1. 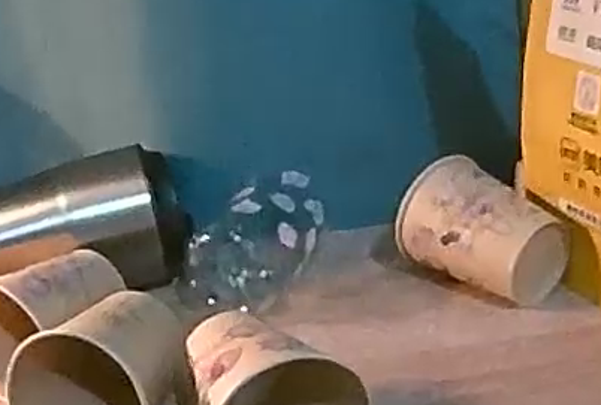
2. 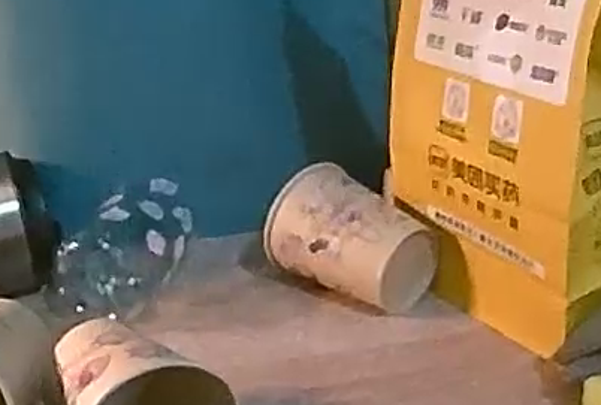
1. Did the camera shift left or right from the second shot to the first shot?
left
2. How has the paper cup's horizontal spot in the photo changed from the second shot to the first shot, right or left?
right
